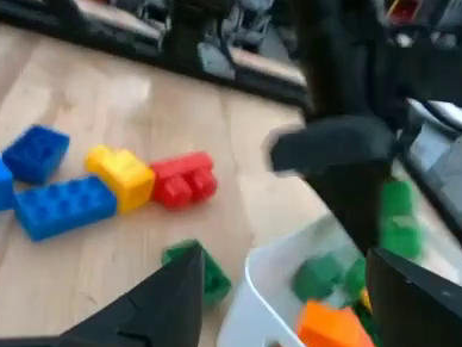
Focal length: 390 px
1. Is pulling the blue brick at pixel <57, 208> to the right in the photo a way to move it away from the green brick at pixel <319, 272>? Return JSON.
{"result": "no"}
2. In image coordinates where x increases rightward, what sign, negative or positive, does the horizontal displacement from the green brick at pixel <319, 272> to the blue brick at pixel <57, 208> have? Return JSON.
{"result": "negative"}
